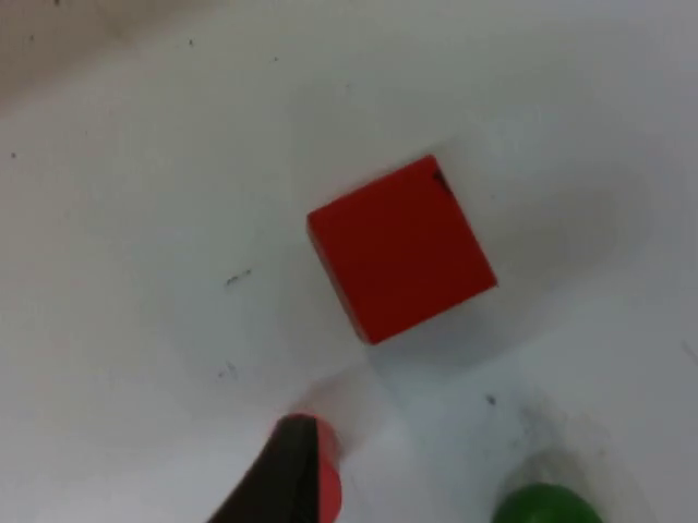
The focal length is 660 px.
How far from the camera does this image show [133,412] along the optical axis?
260 mm

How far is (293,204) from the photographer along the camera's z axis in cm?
27.0

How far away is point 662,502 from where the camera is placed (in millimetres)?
271

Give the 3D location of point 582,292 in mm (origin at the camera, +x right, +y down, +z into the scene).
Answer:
(97, 5, 275)

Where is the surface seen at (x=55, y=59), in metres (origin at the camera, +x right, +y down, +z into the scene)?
(-0.117, -0.088, 0.267)

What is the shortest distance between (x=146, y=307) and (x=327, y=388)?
0.08 metres

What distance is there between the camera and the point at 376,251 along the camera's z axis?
22.1 centimetres

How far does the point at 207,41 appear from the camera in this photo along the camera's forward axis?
272 mm

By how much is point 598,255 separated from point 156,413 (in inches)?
7.46

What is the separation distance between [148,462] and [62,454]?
0.107 feet

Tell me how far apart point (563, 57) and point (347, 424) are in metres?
0.18

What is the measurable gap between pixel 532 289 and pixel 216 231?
5.16 inches

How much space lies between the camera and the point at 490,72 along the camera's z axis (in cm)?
27.9

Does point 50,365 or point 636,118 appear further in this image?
point 636,118

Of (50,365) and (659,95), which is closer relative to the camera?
(50,365)

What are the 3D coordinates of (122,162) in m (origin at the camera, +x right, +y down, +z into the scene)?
(-0.090, -0.047, 0.267)

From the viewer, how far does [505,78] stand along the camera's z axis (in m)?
0.28

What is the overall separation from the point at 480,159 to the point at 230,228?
0.350 ft

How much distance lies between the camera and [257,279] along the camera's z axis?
0.876 ft

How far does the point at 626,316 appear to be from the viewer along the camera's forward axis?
0.904ft
